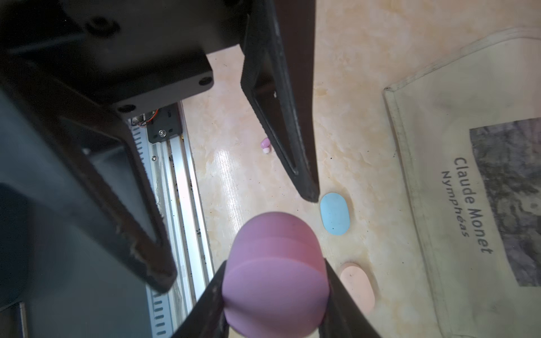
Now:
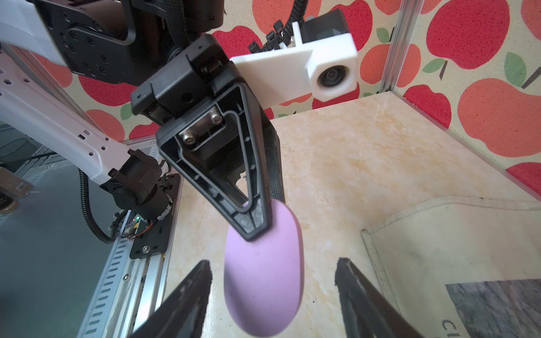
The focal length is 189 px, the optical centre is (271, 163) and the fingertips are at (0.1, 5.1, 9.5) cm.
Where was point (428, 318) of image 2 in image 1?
[440, 158]
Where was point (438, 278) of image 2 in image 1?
[463, 124]
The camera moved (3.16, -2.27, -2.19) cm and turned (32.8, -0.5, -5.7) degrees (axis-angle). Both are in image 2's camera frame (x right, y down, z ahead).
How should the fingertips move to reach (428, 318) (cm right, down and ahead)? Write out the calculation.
Same point in image 1: (440, 158)
Lens distortion: small
With the camera's turn undone = (440, 158) rotated by (-32.8, 0.5, 5.7) degrees = (472, 301)
Parallax in x = 472 - 428 = 44 px
Pixels from centre = 472 - 271 = 201 px
Depth = (focal length * move right - pixels from centre * move ahead) / parallax = (189 * 3.16 - 201 * (-2.19)) / 44 = (597.24 - (-440.19)) / 44 = 1037.43 / 44 = 23.6 cm
Right of the camera ~ 19.5 cm
Down from the camera ~ 18.2 cm
From the fingertips = (right, down, depth) - fingertips = (19.5, 18.2, 23.6) - (0.1, 5.1, 9.5) = (19.4, 13.1, 14.1) cm
Between the fingers? no
